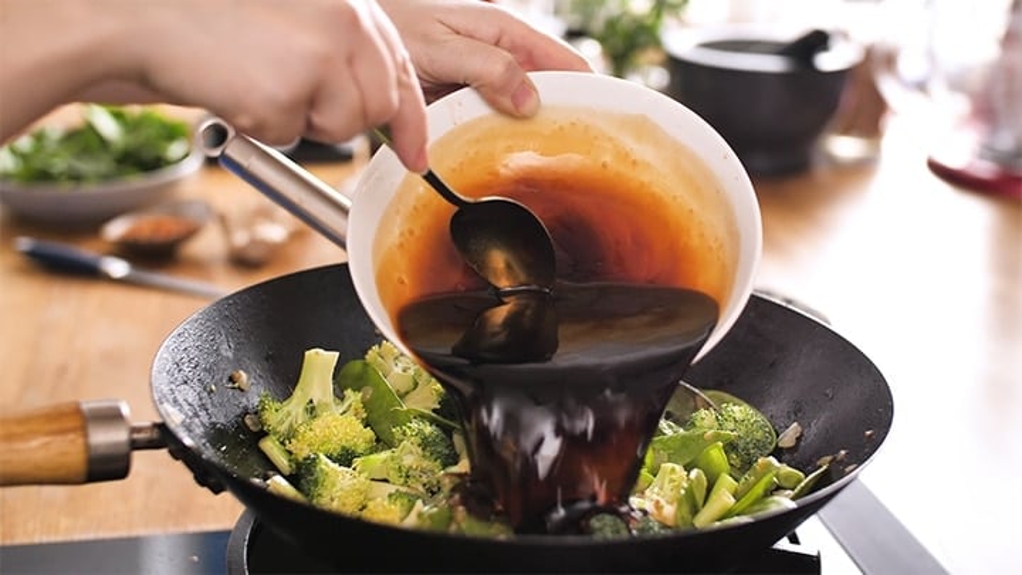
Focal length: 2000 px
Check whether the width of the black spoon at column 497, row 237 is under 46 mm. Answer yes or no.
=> yes
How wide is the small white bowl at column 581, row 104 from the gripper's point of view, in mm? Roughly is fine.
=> 172 mm
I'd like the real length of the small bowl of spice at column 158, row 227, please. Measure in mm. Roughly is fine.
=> 73 mm
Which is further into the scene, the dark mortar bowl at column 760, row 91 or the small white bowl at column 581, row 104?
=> the dark mortar bowl
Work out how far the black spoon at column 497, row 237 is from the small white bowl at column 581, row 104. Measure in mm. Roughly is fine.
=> 73 mm
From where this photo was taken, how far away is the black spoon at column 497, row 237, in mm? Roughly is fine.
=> 886 mm
